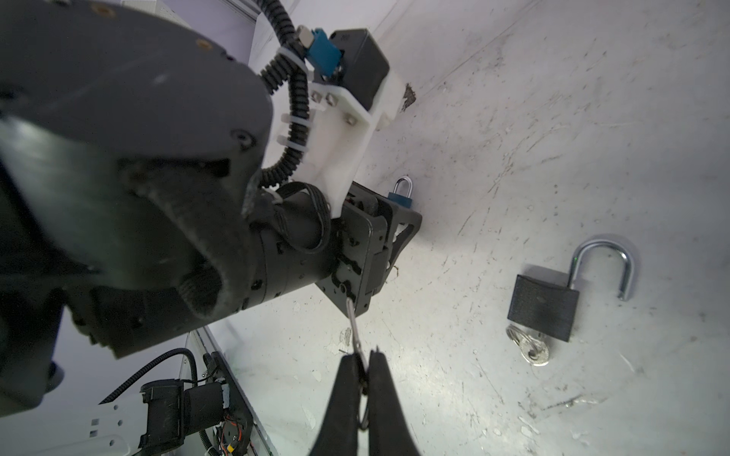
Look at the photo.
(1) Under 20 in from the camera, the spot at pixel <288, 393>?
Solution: Yes.
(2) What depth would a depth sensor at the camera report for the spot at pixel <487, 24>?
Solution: 8.4 in.
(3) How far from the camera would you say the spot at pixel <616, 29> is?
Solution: 6.1 in.
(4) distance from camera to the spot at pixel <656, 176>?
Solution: 5.4 in.
